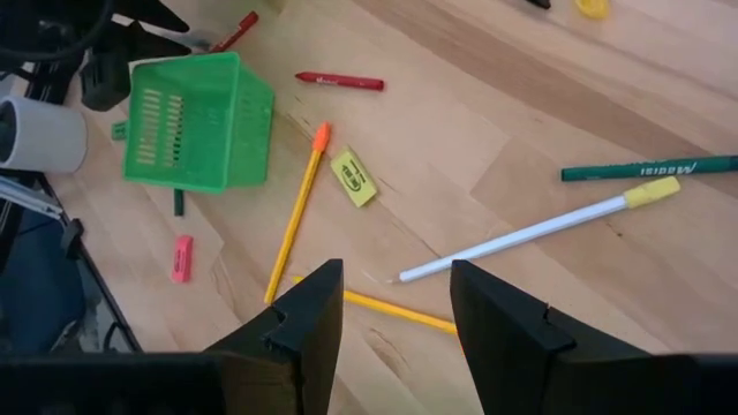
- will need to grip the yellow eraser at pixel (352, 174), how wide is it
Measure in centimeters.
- Just about 2.2 cm.
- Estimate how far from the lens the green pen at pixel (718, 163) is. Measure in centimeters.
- Its depth is about 18.7 cm.
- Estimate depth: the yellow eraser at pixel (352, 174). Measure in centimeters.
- That's 29.5 cm.
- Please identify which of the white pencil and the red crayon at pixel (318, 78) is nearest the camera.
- The white pencil is nearer the lens.
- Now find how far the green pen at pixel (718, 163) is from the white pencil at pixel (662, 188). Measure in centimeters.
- Approximately 2.5 cm.
